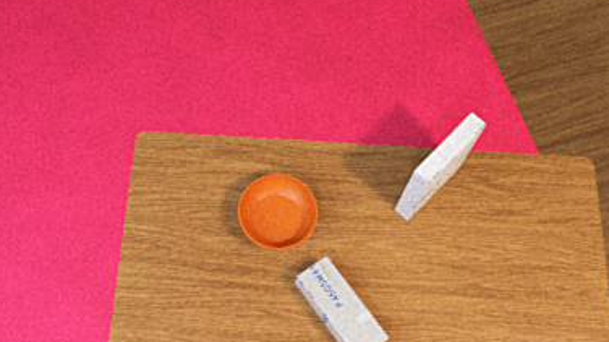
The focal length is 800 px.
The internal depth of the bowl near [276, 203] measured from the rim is 2.4 cm.
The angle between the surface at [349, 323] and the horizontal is 0 degrees.
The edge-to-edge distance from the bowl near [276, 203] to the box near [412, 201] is 9.9 cm.
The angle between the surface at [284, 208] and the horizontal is 0 degrees.
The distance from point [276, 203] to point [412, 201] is 16.5 cm.
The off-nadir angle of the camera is 23 degrees.
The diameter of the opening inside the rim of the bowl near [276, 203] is 9.1 cm.
